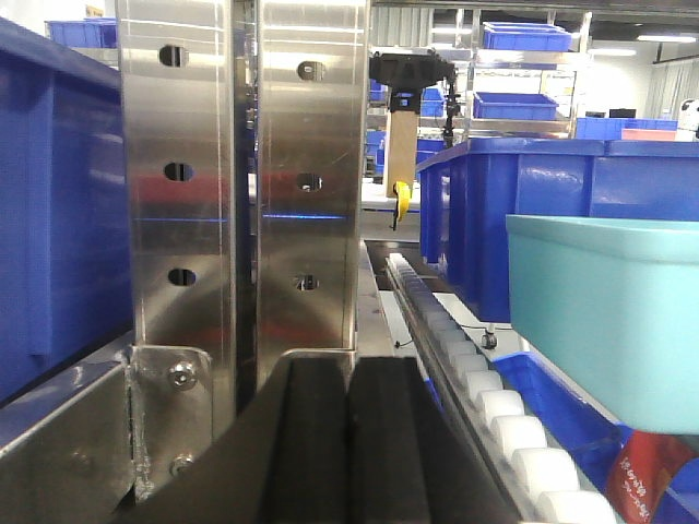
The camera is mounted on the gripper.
Operator: Check whether the distance from the camera to the spot at <155, 106> is below 10 centimetres. Answer yes or no.
Robot: no
Operator: How much extra distance from the camera does the spot at <549, 337> have compared with the spot at <281, 442>? A rough figure will do. Don't use digits.
Robot: twenty-nine centimetres
Operator: From where the camera sits, does the spot at <48, 455> lie nearer than the spot at <45, 179>? Answer yes or no.
Robot: yes
Operator: Where along the depth axis is the spot at <190, 210>, counting from the camera? A rough figure will do. Don't use digits.
Robot: twenty-five centimetres
Operator: What is the depth value of the spot at <642, 371>? A rough figure will do. Don't use digits.
Robot: twenty-six centimetres
